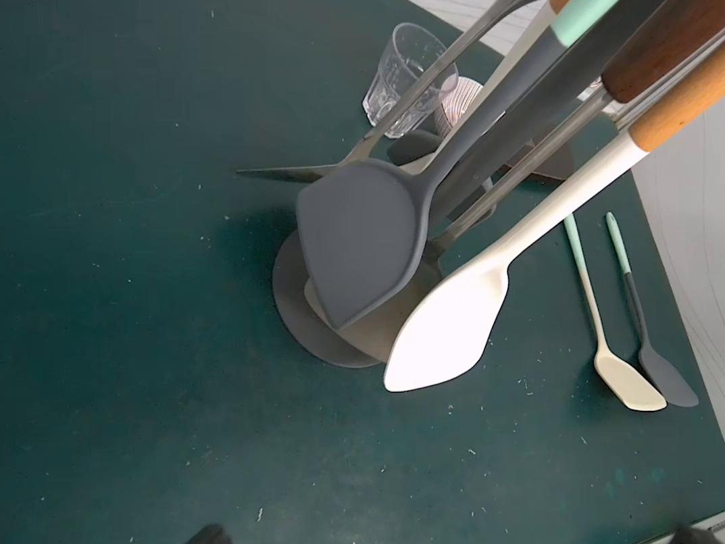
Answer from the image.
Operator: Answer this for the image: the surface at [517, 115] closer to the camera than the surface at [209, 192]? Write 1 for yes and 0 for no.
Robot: 1
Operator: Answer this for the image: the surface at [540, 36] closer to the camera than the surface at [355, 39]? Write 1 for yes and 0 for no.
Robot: 1
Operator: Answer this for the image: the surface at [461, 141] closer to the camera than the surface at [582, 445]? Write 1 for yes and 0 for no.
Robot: 1
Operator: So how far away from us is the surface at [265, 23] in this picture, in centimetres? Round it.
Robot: Approx. 52 cm.
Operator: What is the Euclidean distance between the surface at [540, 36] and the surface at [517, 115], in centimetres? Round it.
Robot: Approx. 5 cm.
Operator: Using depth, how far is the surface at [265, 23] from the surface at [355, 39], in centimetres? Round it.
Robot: Approx. 11 cm.
